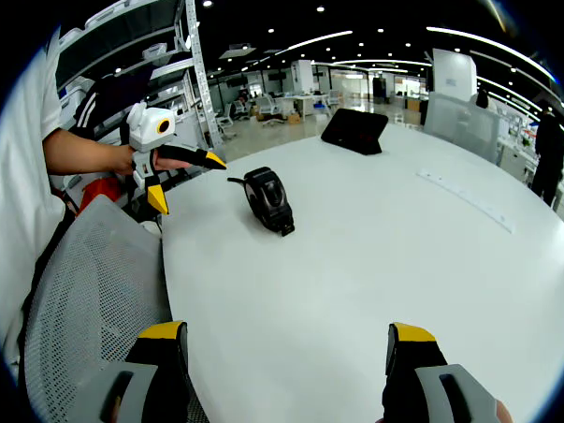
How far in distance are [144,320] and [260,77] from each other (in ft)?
21.139

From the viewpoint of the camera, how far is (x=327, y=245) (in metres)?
0.265

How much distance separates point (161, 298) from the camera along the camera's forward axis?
24.2 cm

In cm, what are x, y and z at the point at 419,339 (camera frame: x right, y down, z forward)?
(7.4, 6.7, 7.0)

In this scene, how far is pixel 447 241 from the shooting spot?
0.739ft

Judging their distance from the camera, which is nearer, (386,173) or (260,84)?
(386,173)

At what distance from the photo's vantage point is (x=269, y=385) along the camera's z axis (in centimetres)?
12.9

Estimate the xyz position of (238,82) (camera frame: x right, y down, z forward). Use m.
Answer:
(-1.334, -3.895, 4.953)

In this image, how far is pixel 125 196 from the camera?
2.762ft

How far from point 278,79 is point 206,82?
5565 mm

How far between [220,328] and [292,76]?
21.179 feet

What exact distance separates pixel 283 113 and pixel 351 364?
195.11 inches

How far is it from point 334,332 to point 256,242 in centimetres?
17.1

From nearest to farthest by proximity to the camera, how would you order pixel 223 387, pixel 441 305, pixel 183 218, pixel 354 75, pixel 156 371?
pixel 156 371
pixel 223 387
pixel 441 305
pixel 183 218
pixel 354 75

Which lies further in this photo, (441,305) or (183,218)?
(183,218)

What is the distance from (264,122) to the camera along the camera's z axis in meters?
4.246

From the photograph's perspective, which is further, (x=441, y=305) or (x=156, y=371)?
(x=441, y=305)

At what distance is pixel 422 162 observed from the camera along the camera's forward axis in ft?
1.496

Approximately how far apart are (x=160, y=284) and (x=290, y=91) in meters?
6.384

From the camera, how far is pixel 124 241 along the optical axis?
0.796 feet

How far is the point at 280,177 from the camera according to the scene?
0.462 metres

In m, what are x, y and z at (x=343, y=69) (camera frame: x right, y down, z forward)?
(1.820, -4.392, 4.713)

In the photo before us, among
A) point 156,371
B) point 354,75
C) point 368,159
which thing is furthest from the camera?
point 354,75
